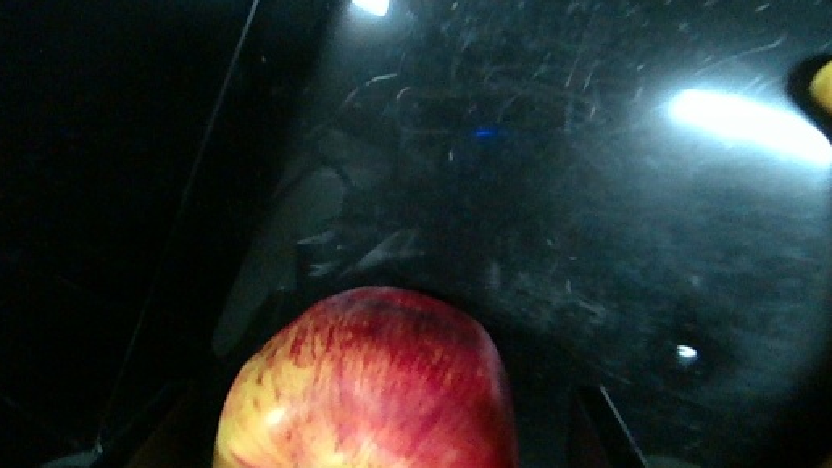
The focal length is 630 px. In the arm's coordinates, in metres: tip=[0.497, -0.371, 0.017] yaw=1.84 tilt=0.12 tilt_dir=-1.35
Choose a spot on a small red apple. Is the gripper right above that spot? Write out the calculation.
Small red apple: at (366, 433)
Going straight down, the gripper lands at: (385, 422)
Error right in the image ≈ 0.006 m (as if seen from straight overhead; perspective puts the point's pixel left of the landing spot)
Error up in the image ≈ 0.020 m
Image right, in the arm's axes = (cos(yaw), sin(yaw)) = (cos(1.84), sin(1.84)) = (-0.266, 0.964)
Image up, in the arm's axes = (-sin(yaw), cos(yaw)) = (-0.964, -0.266)
Move = error right × image right + error up × image up = 0.006 × (-0.266, 0.964) + 0.020 × (-0.964, -0.266) = (-0.021, 0.000) m
Goal = tip + move = (0.497, -0.371) + (-0.021, 0.000) = (0.476, -0.371) m
Distance to move = √((-0.021)² + 0.000²) = 0.021 m
Lined up (within 0.02 m)? 0.021 ≥ 0.02, so no
